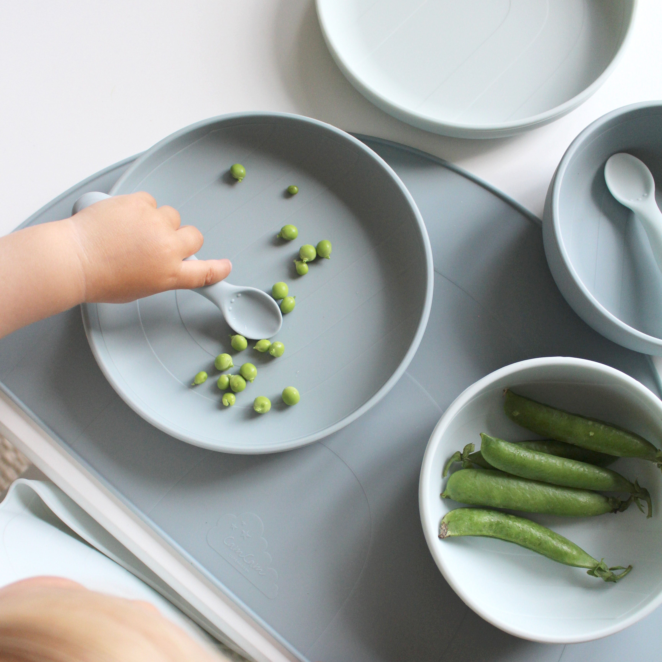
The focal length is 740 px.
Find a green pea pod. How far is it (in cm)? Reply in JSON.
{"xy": [525, 538], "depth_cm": 35.3}
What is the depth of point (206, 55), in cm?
39.8
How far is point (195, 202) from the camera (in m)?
0.384
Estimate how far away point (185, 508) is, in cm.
38.0
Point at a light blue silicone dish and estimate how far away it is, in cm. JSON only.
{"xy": [329, 298], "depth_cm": 38.5}
